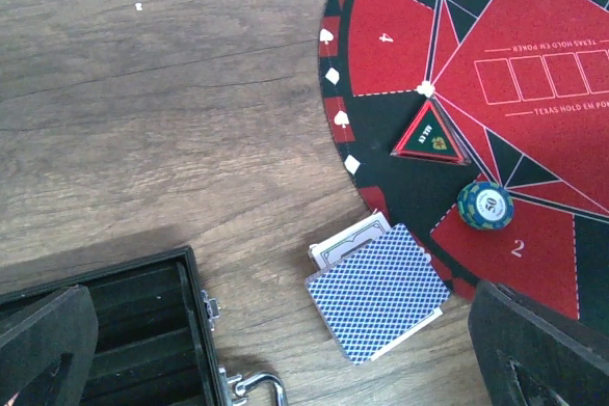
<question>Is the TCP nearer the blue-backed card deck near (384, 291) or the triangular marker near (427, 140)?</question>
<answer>blue-backed card deck</answer>
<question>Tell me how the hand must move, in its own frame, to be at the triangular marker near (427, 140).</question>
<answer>right 0.128 m, down 0.063 m, forward 0.259 m</answer>
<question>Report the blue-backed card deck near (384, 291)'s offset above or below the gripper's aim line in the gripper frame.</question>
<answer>down 0.132 m</answer>
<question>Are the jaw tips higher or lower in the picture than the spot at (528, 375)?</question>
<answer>higher</answer>
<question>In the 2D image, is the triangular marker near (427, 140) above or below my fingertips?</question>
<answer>above</answer>
